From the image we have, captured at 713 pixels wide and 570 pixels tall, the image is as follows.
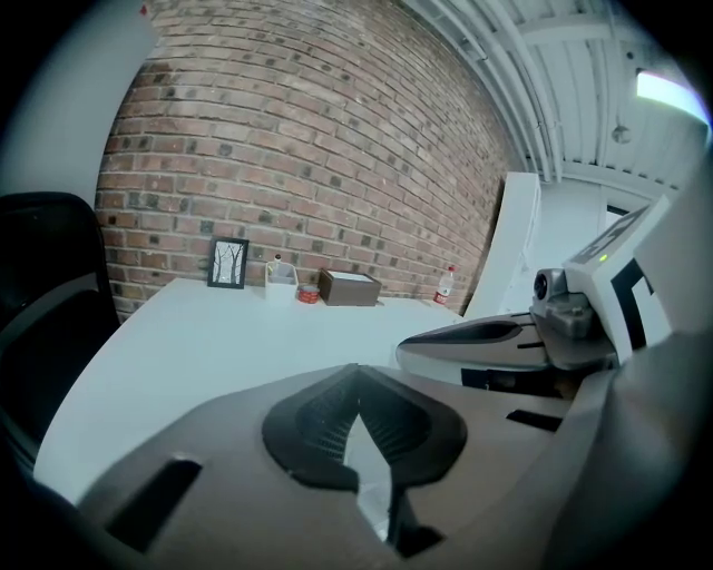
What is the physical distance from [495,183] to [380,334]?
1.530m

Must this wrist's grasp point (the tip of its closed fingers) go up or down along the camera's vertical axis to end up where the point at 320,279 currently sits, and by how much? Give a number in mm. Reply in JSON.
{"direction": "up", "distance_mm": 64}

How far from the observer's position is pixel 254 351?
26.8 centimetres

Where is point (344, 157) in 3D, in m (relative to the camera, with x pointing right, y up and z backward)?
(-0.040, 0.435, -0.502)

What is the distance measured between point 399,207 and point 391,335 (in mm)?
531

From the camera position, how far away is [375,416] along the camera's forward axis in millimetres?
78

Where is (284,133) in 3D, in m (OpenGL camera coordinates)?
(-0.219, 0.459, -0.388)

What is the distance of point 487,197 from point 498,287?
0.696m

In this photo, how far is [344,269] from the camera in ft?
2.175

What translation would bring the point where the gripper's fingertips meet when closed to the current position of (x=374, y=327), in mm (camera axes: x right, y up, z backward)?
(46, -79, -372)

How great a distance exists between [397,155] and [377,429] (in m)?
0.805

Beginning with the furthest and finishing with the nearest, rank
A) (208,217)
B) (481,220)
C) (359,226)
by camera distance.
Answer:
1. (481,220)
2. (359,226)
3. (208,217)

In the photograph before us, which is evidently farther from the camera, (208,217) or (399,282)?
(399,282)

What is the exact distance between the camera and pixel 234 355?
240mm

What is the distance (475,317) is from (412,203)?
3.543ft

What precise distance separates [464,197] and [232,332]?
1.251 m

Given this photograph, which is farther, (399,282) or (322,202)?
(399,282)

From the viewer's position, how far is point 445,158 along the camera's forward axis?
700mm

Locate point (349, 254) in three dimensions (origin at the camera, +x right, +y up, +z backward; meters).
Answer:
(-0.028, 0.111, -0.648)

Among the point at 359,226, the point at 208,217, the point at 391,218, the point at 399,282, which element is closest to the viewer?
the point at 208,217

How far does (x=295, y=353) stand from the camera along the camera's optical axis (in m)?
0.300

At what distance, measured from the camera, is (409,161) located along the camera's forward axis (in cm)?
61.8

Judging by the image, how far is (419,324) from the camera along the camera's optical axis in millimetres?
584

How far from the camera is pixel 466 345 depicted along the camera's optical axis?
89mm

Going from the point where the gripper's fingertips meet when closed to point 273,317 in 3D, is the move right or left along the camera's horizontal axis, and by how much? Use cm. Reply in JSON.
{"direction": "left", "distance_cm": 21.2}

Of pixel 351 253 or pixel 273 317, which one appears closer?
pixel 273 317

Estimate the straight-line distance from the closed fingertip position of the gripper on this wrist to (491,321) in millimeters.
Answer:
106
